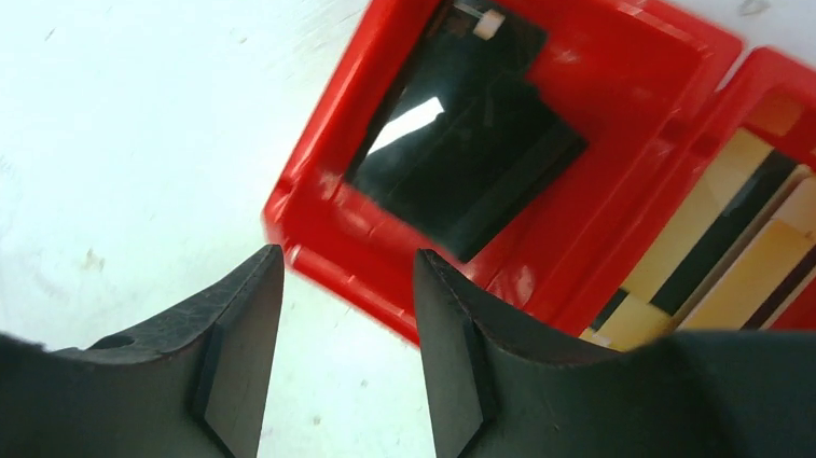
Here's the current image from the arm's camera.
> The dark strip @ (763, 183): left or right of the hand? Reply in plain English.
Relative to the gripper, the dark strip @ (763, 183) is on the right.
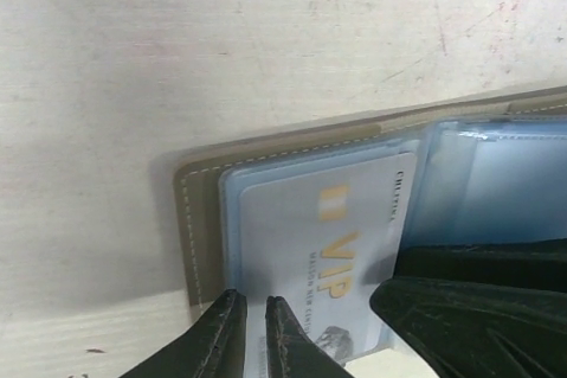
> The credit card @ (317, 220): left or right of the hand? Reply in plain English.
Relative to the gripper, the credit card @ (317, 220) is on the right.
